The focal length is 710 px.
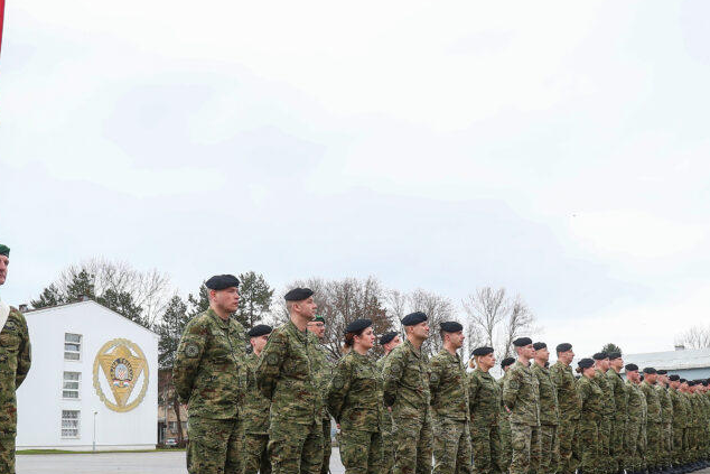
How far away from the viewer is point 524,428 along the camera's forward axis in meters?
9.33

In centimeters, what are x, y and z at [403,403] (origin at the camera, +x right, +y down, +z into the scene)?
(50, 173, 730)

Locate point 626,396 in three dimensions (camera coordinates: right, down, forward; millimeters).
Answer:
(4859, 2862, 12834)

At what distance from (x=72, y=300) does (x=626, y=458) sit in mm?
50744

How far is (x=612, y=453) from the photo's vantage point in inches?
482

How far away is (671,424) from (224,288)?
12688mm

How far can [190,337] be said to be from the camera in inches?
210

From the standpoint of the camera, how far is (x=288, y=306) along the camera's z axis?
6.73 metres

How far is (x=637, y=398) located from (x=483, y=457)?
229 inches

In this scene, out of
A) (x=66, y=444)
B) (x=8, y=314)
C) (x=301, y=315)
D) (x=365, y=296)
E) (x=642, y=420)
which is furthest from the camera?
(x=365, y=296)

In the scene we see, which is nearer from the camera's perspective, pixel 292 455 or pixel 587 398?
pixel 292 455

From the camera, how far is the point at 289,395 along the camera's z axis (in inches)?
241

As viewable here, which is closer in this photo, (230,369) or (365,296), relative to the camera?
(230,369)

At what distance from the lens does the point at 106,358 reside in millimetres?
42815

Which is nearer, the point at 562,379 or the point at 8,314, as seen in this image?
the point at 8,314

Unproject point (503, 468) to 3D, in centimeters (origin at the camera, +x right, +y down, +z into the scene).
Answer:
(184, 289, 882)

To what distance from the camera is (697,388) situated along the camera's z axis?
730 inches

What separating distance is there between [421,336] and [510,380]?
2.37 metres

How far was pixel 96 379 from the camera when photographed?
4206cm

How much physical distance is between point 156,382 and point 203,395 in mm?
42826

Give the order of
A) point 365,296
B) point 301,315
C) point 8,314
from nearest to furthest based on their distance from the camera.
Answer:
point 8,314, point 301,315, point 365,296

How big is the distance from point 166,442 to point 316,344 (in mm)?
53995

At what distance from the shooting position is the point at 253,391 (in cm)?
762
